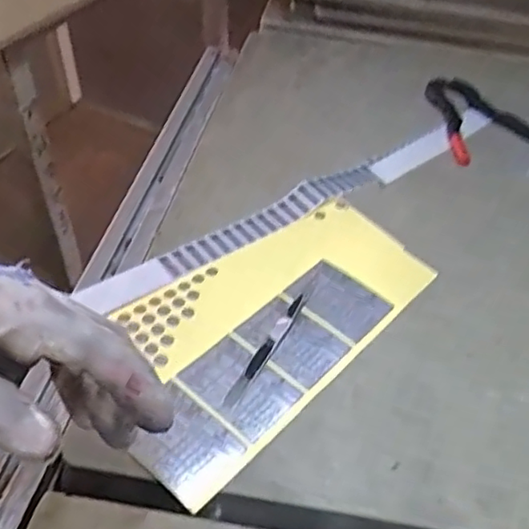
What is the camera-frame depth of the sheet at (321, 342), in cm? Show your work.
Edges: (129, 453), (366, 217)
Actual size across the view ≈ 25.5 cm
Size in pixels = √((366 - 129)² + (453 - 217)²) = 334 px
Focal length ≈ 630 px
Depth = focal length × actual size / size in pixels = 630 × 25.5 / 334 = 48.1 cm
